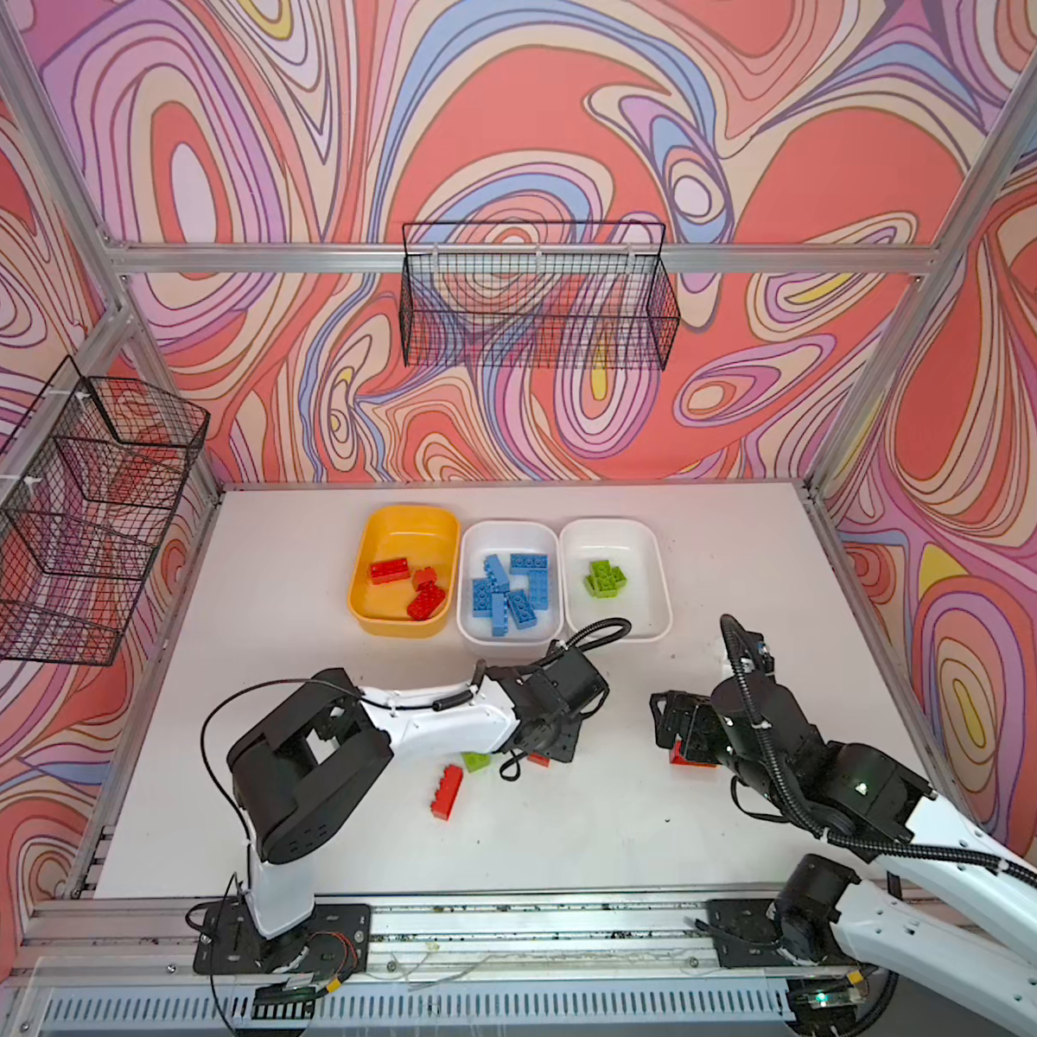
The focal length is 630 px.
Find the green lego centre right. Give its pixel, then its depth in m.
(608, 588), 1.042 m
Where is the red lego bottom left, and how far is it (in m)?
(448, 787), 0.843 m
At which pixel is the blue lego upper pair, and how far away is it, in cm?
(497, 581), 106.5 cm
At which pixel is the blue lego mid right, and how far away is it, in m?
(519, 563), 1.089 m
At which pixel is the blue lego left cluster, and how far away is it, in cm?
(481, 591), 105.1 cm
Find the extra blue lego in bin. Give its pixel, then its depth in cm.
(521, 609), 103.2 cm
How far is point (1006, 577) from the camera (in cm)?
82.1
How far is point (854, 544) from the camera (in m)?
1.186
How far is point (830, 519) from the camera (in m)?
1.257
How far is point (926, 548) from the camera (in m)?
0.977
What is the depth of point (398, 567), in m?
1.082
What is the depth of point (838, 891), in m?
0.648
